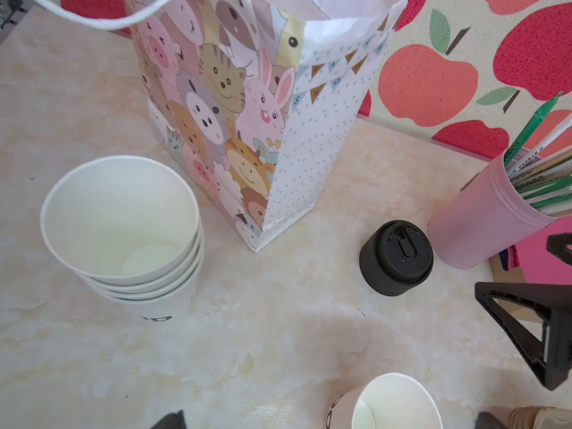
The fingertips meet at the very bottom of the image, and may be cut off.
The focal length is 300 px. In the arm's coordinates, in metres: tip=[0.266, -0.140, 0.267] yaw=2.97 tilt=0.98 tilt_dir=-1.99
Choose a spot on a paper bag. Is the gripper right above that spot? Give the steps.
Paper bag: at (232, 116)
Going straight down, the gripper lands at: (245, 419)
Offset right in the picture ~ -0.053 m
Offset up in the picture ~ 0.208 m
Picture right, in the arm's axes = (cos(yaw), sin(yaw)) = (cos(2.97), sin(2.97)) = (-0.985, 0.171)
Picture up, in the arm's axes = (-sin(yaw), cos(yaw)) = (-0.171, -0.985)
Move = offset right * picture right + offset up * picture up = -0.053 * (-0.985, 0.171) + 0.208 * (-0.171, -0.985) = (0.017, -0.214) m
Target = tip + move = (0.266, -0.140) + (0.017, -0.214) = (0.283, -0.354) m
Distance to move = sqrt(0.017**2 + (-0.214)**2) = 0.215 m
Lined up (within 0.02 m)? 0.215 >= 0.02, so no
